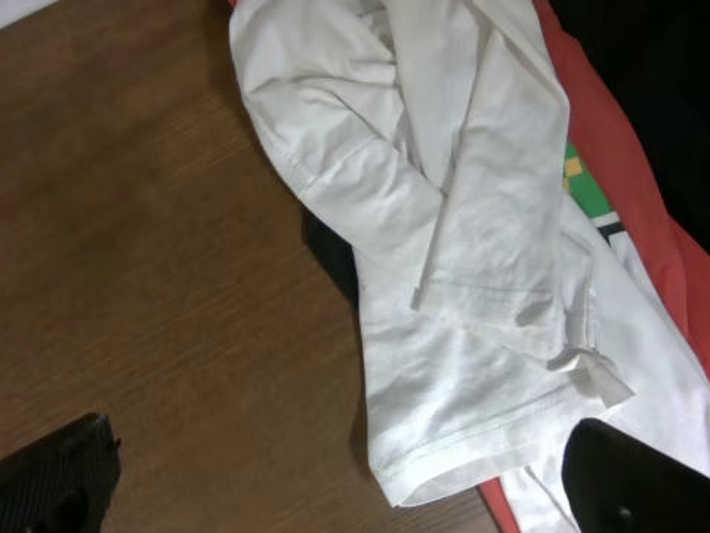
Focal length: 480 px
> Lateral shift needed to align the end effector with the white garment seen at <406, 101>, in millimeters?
right: 35 millimeters
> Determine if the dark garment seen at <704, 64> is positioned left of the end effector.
no
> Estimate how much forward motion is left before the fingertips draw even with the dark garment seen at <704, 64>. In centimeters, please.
26.0 centimeters
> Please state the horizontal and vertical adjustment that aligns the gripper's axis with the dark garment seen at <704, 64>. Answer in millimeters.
right: 232 millimeters; up: 62 millimeters
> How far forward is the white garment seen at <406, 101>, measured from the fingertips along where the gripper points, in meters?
0.211 meters
